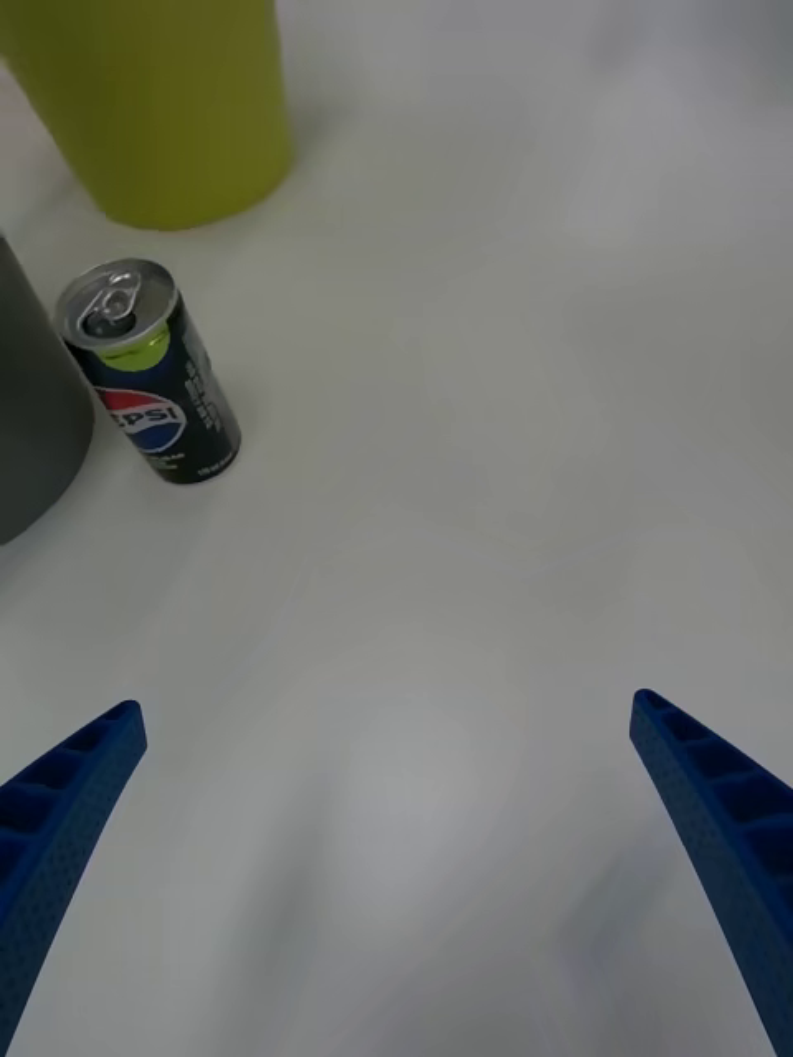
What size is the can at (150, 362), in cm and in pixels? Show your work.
Real span ≈ 11.0 cm
Edges: (94, 269), (217, 472)
Apparent span = √((217 − 94)² + (472 − 269)²) = 237 px
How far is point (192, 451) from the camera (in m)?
0.324
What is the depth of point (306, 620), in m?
0.304
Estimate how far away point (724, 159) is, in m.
0.435
